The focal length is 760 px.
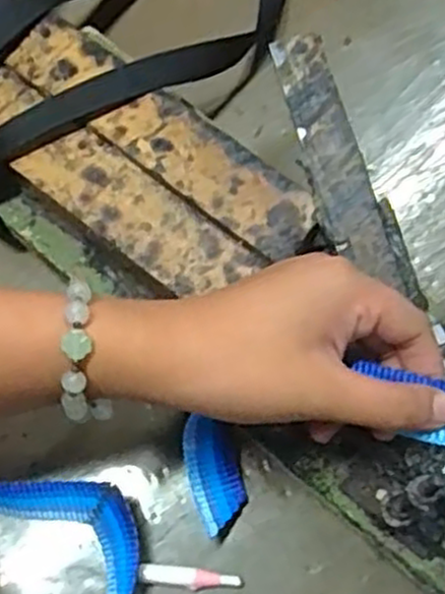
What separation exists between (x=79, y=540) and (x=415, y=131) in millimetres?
272

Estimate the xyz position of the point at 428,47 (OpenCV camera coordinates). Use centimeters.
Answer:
(11.5, -13.7, 43.7)

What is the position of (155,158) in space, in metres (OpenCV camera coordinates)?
(-0.030, -0.062, 0.362)

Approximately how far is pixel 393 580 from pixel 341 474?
0.057 m

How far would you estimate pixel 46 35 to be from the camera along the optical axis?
391 millimetres

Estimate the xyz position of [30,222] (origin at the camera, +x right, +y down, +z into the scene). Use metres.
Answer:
(-0.093, -0.035, 0.383)

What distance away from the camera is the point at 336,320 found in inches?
10.85

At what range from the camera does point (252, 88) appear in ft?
1.394

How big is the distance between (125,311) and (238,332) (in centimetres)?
4.1

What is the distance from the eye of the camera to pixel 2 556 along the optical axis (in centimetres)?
34.3

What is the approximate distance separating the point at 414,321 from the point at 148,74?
7.12 inches

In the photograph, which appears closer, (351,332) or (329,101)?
(351,332)

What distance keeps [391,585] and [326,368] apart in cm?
12.9

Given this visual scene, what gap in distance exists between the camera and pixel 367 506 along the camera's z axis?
323mm

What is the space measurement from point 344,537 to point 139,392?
13.5cm

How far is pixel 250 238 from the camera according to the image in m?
0.347

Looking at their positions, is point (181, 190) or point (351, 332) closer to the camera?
point (351, 332)

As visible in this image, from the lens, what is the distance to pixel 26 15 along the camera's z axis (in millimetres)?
397

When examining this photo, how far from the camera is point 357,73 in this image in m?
0.432

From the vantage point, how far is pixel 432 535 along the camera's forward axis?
31.5cm

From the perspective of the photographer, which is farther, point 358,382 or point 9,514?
point 9,514
